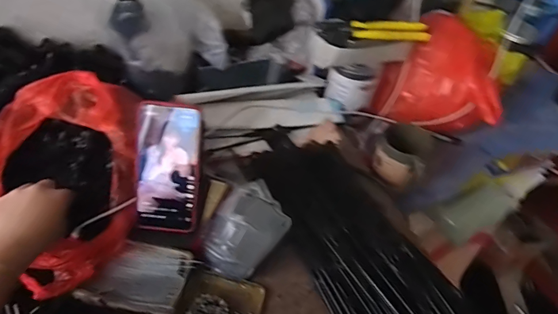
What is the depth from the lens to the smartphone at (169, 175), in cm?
52.2
